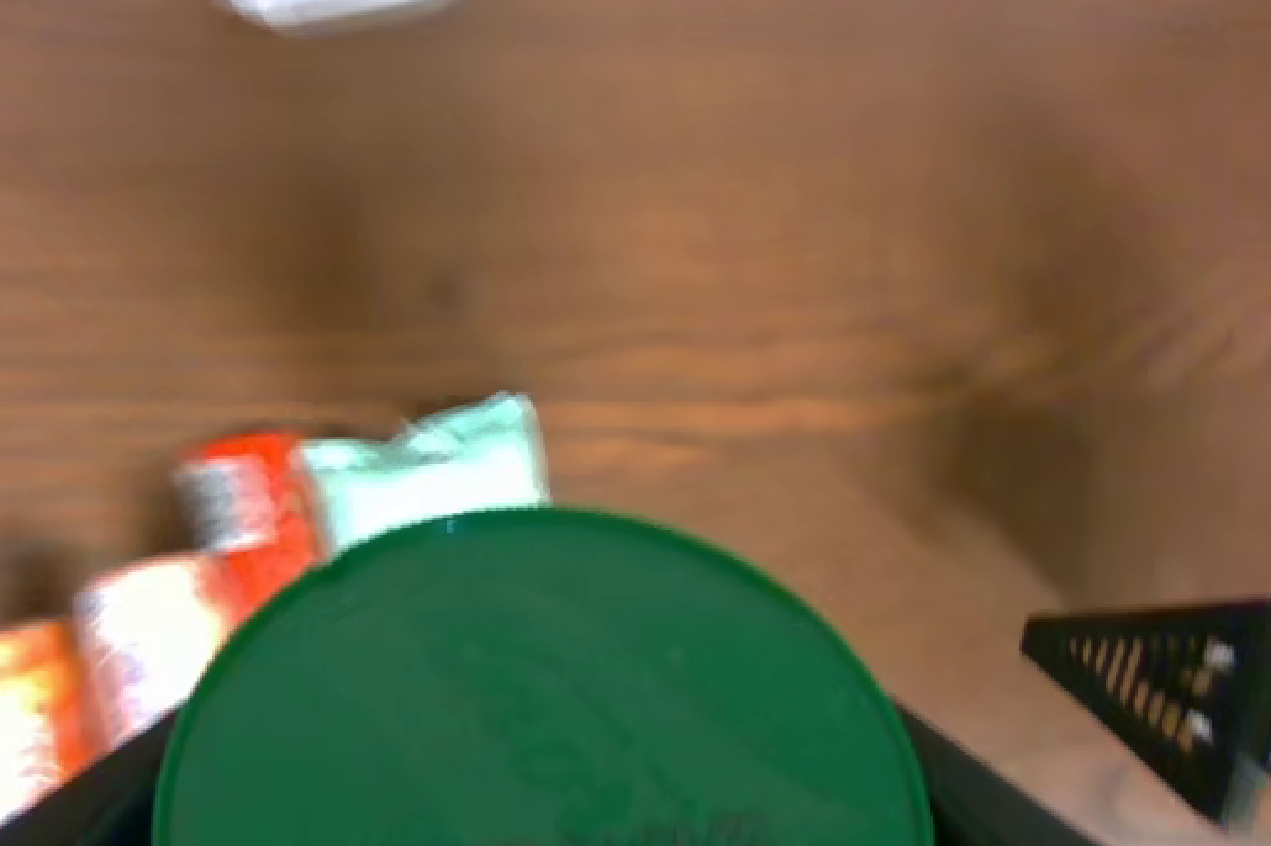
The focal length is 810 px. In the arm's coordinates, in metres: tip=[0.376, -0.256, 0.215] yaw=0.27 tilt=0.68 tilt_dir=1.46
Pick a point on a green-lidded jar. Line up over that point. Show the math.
Green-lidded jar: at (534, 704)
Going straight down, the gripper lands at: (513, 728)
Error right in the image ≈ -0.006 m (measured in the arm's xy plane; from this camera angle, the point appears right of the landing spot)
Error up in the image ≈ 0.007 m
Image right, in the arm's axes = (cos(yaw), sin(yaw)) = (cos(0.27), sin(0.27)) = (0.964, 0.267)
Image up, in the arm's axes = (-sin(yaw), cos(yaw)) = (-0.267, 0.964)
Move = error right * image right + error up * image up = -0.006 * (0.964, 0.267) + 0.007 * (-0.267, 0.964) = (-0.008, 0.005) m
Target = tip + move = (0.376, -0.256) + (-0.008, 0.005) = (0.368, -0.251) m
Length of the move = sqrt((-0.008)^2 + 0.005^2) = 0.009 m
Lined up before moving (within 0.02 m)? 0.009 < 0.02, so yes
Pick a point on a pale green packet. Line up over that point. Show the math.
Pale green packet: at (457, 467)
Going straight down, the gripper lands at: (513, 728)
Error right in the image ≈ 0.034 m (measured in the arm's xy plane; from this camera angle, the point appears left of the landing spot)
Error up in the image ≈ 0.058 m
Image right, in the arm's axes = (cos(yaw), sin(yaw)) = (cos(0.27), sin(0.27)) = (0.964, 0.267)
Image up, in the arm's axes = (-sin(yaw), cos(yaw)) = (-0.267, 0.964)
Move = error right * image right + error up * image up = 0.034 * (0.964, 0.267) + 0.058 * (-0.267, 0.964) = (0.017, 0.065) m
Target = tip + move = (0.376, -0.256) + (0.017, 0.065) = (0.393, -0.191) m
Length of the move = sqrt(0.017^2 + 0.065^2) = 0.067 m
Lined up before moving (within 0.02 m)? 0.067 >= 0.02, so no
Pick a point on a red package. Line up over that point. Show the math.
Red package: at (238, 477)
Going straight down, the gripper lands at: (513, 728)
Error right in the image ≈ -0.043 m
Error up in the image ≈ 0.053 m
Image right, in the arm's axes = (cos(yaw), sin(yaw)) = (cos(0.27), sin(0.27)) = (0.964, 0.267)
Image up, in the arm's axes = (-sin(yaw), cos(yaw)) = (-0.267, 0.964)
Move = error right * image right + error up * image up = -0.043 * (0.964, 0.267) + 0.053 * (-0.267, 0.964) = (-0.056, 0.040) m
Target = tip + move = (0.376, -0.256) + (-0.056, 0.040) = (0.320, -0.216) m
Length of the move = sqrt((-0.056)^2 + 0.040^2) = 0.069 m
Lined up before moving (within 0.02 m)? 0.069 >= 0.02, so no
